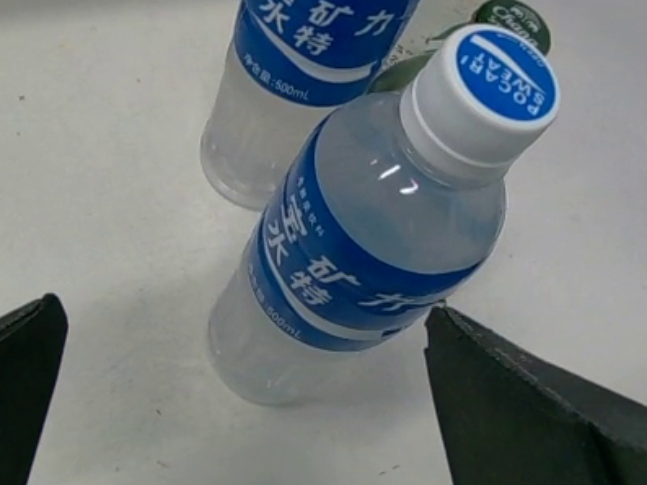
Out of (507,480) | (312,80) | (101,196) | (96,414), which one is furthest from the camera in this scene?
(101,196)

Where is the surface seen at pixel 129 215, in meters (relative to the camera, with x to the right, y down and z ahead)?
(-0.099, -0.014, 0.318)

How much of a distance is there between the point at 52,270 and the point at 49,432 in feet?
0.247

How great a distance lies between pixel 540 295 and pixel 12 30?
0.338 m

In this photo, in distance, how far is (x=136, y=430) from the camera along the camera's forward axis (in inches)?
10.89

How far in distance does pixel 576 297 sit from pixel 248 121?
0.751 ft

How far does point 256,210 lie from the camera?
1.129ft

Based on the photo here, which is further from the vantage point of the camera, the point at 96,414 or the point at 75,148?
the point at 75,148

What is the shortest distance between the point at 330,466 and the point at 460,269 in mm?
164

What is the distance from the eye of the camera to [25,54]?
0.338m

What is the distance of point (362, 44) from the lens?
238 millimetres

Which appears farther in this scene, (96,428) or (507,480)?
(96,428)

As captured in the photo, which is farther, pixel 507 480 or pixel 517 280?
pixel 517 280

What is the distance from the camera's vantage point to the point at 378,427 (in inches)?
12.42

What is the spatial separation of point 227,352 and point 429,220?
143 mm

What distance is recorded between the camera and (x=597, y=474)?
76 millimetres

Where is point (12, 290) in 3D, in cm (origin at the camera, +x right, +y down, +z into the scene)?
(-14.4, 2.2, 28.3)

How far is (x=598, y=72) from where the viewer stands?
0.492 meters

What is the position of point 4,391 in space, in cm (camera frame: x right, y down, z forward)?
(-5.9, 2.8, 11.3)

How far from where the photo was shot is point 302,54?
0.788ft

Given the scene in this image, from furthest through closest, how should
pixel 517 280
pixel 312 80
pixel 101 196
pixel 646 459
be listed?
pixel 517 280
pixel 101 196
pixel 312 80
pixel 646 459

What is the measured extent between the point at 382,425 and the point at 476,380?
0.210 meters

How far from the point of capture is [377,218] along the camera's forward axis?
0.535 ft
